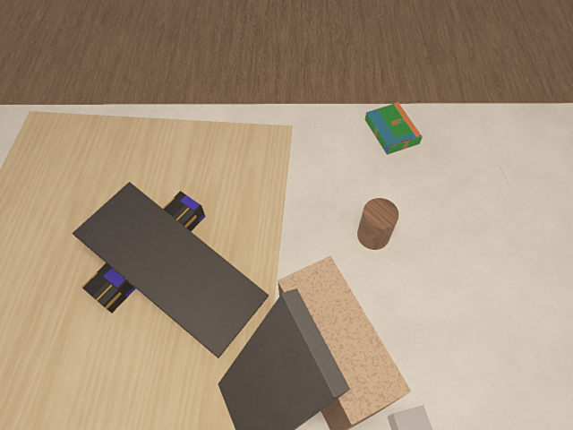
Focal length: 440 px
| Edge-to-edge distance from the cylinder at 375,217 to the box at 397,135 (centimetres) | 9.1 cm |
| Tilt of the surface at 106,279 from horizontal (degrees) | 0 deg |
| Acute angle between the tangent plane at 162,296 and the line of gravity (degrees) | 78 deg |
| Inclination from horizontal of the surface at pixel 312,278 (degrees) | 0 deg |
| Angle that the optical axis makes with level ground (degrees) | 60 deg |
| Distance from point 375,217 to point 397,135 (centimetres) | 13.8 cm |
